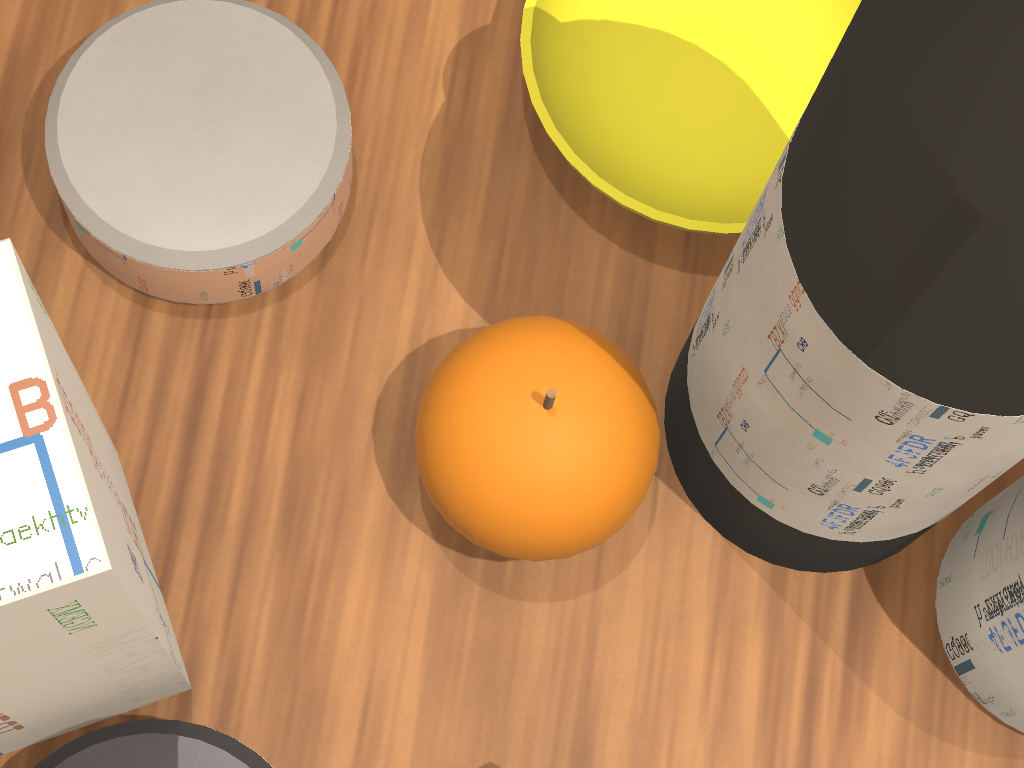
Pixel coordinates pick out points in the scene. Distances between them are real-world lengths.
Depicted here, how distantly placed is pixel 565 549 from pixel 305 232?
4.52 inches

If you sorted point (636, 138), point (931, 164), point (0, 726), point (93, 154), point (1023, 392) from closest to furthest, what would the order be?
1. point (931, 164)
2. point (1023, 392)
3. point (0, 726)
4. point (93, 154)
5. point (636, 138)

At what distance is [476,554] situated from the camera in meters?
0.50

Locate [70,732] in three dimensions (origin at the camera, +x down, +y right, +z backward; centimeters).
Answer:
(9.3, -11.8, -47.9)

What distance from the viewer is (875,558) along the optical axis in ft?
1.64

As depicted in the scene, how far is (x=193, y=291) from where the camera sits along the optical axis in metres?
0.50

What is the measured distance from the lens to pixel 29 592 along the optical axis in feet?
1.08

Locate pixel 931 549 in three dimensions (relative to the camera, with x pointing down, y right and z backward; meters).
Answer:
(0.047, 0.120, -0.512)

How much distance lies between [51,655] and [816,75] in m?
0.30

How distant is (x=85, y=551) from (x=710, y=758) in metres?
0.22

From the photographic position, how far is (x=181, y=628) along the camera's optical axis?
0.49 metres

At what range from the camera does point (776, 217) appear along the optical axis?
37.4 cm

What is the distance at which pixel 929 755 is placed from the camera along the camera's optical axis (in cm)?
49.4

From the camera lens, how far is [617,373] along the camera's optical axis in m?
0.46

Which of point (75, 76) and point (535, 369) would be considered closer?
point (535, 369)

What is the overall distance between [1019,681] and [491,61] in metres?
0.24
